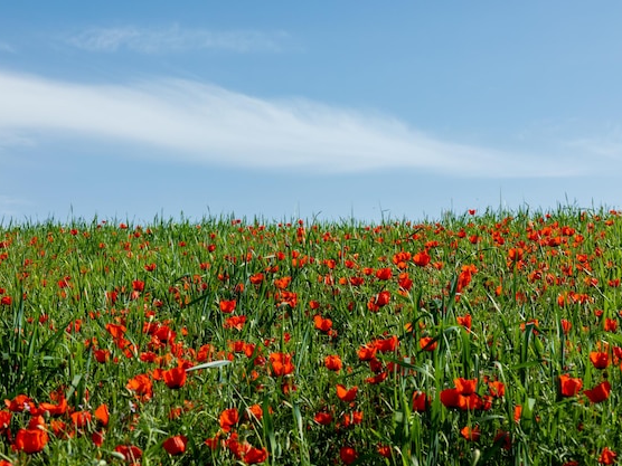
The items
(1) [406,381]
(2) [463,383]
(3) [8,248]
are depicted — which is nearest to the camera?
(2) [463,383]

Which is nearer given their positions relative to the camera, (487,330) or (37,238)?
(487,330)

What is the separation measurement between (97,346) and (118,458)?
1.41 meters

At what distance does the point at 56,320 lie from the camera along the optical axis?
4.80 meters

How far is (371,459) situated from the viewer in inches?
111

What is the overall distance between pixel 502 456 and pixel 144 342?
7.20ft

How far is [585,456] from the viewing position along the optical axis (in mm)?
2567

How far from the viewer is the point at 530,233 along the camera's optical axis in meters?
6.82

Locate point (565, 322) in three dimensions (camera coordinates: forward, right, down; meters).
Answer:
(3.93, 1.43, 0.50)

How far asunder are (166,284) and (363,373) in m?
2.35

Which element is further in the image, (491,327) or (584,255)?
(584,255)

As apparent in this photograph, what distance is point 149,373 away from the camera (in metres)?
3.46

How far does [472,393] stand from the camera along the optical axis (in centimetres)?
260

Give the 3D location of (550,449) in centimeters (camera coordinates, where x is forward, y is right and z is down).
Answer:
(267, 91, 83)

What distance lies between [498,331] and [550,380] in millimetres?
357

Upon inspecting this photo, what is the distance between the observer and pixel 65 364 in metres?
3.70

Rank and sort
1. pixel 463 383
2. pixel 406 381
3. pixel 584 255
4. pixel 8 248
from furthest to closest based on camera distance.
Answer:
pixel 8 248
pixel 584 255
pixel 406 381
pixel 463 383

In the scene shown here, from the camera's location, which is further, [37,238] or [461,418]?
[37,238]

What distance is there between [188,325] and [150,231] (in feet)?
15.7

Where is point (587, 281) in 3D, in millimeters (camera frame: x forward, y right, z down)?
(4968, 1965, 342)

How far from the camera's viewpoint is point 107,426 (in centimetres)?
284

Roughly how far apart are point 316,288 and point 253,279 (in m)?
0.64

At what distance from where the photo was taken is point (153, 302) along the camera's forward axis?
5191 mm
